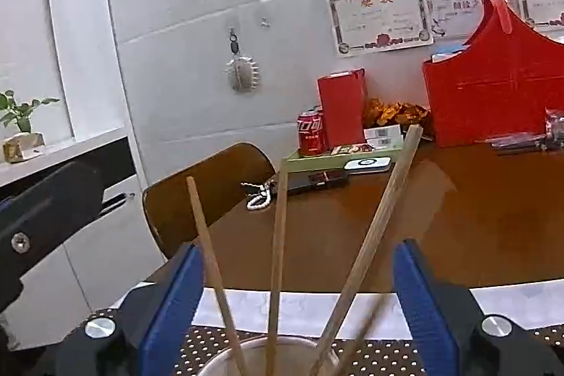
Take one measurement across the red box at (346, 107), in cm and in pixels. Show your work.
Real size ≈ 10.9 cm
Opposite edges: (322, 111), (364, 105)
Size in pixels = √((364 - 322)² + (111 - 105)²) = 42 px
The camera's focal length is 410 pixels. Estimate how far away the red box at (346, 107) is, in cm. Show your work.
Depth = focal length · real size / size in pixels = 410 · 10.9 / 42 = 106.4 cm
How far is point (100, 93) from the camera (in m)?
1.478
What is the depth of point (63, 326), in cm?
106.6
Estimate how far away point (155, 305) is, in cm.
8.6
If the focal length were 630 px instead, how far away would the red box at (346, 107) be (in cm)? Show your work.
Depth = focal length · real size / size in pixels = 630 · 10.9 / 42 = 163.5 cm
